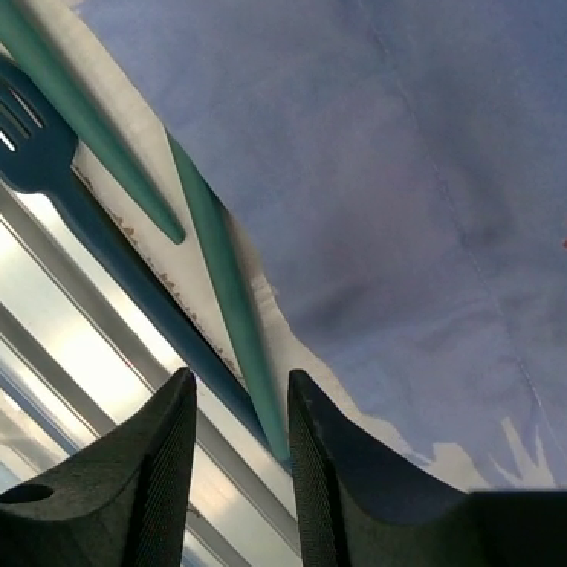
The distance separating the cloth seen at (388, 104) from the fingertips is 73 millimetres.
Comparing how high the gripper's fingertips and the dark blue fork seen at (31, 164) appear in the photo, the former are lower.
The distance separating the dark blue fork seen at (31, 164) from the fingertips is 72 millimetres.
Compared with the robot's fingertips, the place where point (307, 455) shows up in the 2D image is lower.
